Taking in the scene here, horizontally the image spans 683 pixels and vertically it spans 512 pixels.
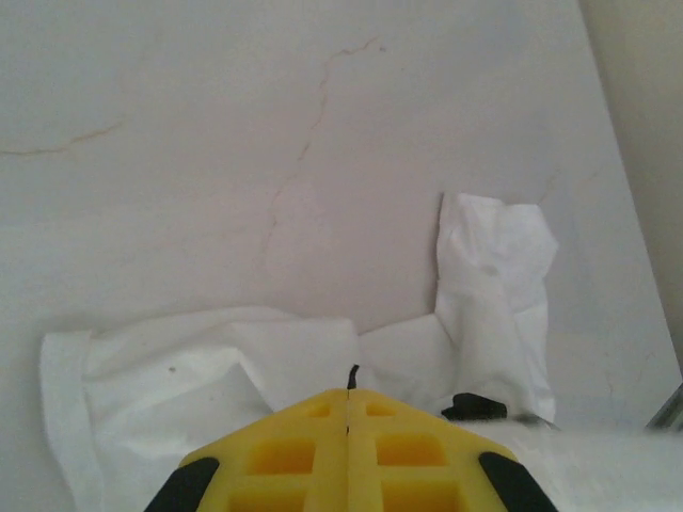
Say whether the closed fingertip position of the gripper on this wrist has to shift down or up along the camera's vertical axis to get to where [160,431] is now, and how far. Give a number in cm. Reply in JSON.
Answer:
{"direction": "down", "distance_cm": 6.0}

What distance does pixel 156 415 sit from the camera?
0.23m

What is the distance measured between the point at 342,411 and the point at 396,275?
0.26 metres

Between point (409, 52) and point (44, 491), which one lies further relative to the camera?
point (409, 52)

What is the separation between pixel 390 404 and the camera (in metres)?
0.08

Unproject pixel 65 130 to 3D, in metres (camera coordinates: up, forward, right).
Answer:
(0.067, 0.224, -0.149)

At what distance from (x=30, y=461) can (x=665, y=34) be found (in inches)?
32.00

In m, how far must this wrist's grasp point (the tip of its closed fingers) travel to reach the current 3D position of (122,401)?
0.17

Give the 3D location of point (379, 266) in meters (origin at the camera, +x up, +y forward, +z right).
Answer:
(-0.008, 0.324, 0.029)

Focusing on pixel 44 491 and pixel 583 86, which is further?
pixel 583 86

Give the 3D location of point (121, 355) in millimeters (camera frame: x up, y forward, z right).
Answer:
(-53, 219, -116)

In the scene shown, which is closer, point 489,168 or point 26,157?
point 26,157

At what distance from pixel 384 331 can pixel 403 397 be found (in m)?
0.05

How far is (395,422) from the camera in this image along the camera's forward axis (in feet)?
0.24

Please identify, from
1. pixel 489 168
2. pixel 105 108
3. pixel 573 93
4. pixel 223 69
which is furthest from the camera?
pixel 573 93

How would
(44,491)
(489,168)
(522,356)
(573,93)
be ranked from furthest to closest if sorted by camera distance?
(573,93) > (489,168) > (522,356) > (44,491)

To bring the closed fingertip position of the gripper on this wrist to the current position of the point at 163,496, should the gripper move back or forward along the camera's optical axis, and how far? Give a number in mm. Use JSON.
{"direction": "back", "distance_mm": 38}

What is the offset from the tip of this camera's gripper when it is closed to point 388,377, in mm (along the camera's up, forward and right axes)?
(-56, 220, 33)

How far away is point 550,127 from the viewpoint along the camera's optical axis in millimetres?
494

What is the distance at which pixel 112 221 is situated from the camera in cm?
22.9

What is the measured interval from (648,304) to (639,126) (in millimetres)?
268

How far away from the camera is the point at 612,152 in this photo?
1.894 feet

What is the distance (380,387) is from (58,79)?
0.28 metres

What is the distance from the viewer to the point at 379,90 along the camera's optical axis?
1.158 ft

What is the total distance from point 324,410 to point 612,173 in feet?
2.05

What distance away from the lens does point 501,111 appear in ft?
1.46

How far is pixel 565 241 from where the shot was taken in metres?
0.48
